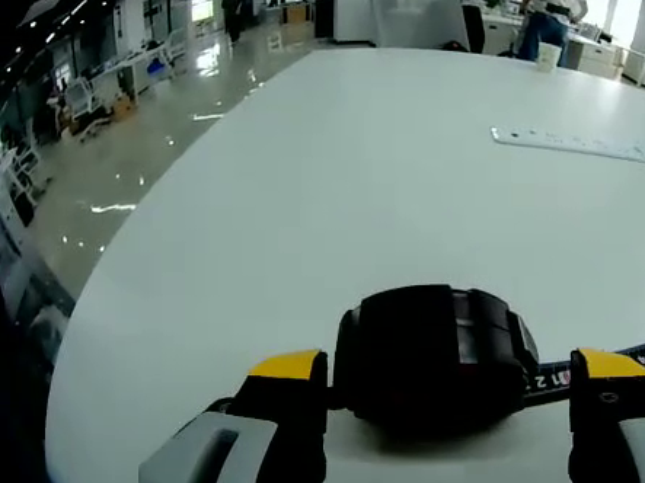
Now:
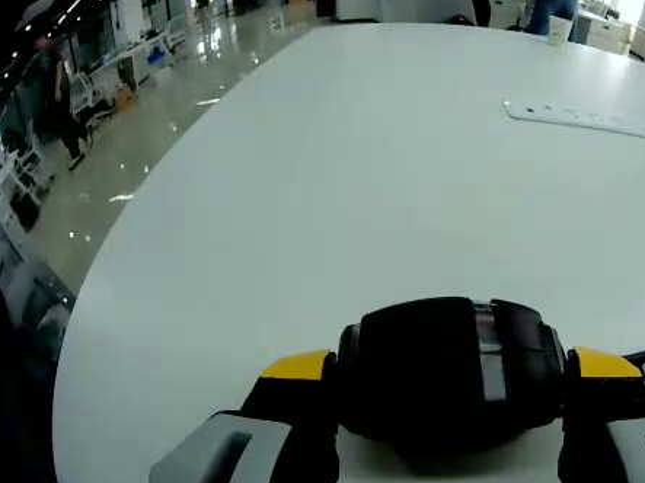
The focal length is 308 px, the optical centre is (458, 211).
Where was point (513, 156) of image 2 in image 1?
[499, 177]
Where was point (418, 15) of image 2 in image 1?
[414, 39]
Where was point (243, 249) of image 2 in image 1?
[248, 256]
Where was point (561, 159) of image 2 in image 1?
[544, 180]
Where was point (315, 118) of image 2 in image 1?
[315, 139]
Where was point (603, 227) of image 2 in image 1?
[582, 242]
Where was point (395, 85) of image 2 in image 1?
[390, 109]
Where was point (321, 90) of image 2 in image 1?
[320, 112]
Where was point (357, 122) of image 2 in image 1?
[355, 144]
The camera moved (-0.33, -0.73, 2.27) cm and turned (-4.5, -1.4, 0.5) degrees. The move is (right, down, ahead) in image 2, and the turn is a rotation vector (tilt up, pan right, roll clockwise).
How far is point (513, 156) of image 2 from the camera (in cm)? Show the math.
Same point in image 1: (499, 177)
Lens distortion: small
Corrected for the turn = (499, 177) rotated by (4.5, 1.4, -0.5) degrees = (507, 152)
Shift in x = 507 - 513 = -6 px, too small to triangulate
Depth by eye ≈ 30.3 cm
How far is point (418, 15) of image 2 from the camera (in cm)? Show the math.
Same point in image 1: (414, 39)
Lens distortion: too large to triangulate
Depth by eye ≈ 87.5 cm
